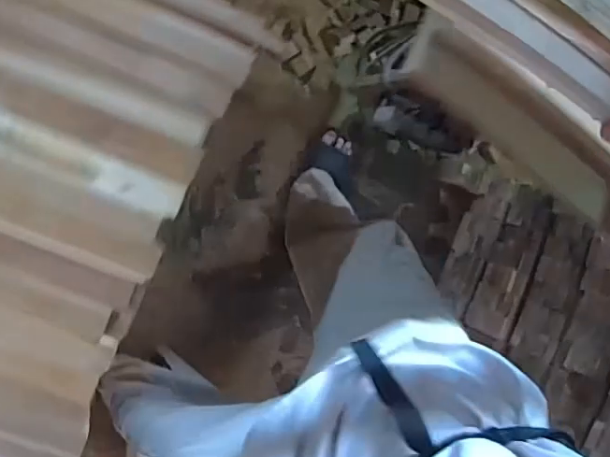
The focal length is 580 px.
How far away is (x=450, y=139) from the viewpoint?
0.898 metres

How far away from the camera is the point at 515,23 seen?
1.188 feet

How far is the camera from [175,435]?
0.724m

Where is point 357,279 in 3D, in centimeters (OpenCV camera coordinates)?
(7.3, 7.0, 79.3)

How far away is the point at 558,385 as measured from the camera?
965mm

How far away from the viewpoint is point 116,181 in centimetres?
68.3

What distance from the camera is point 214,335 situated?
130.7cm

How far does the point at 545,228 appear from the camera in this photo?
1097 millimetres

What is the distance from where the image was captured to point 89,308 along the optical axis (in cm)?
69.1

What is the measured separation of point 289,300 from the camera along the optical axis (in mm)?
1372
